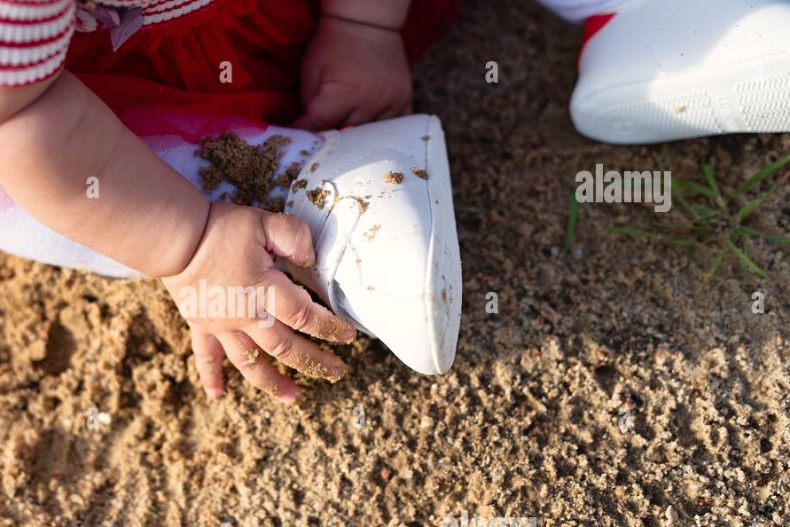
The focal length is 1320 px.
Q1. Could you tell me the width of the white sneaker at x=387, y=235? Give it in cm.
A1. 5.9

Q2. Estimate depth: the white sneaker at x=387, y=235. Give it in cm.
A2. 53.8

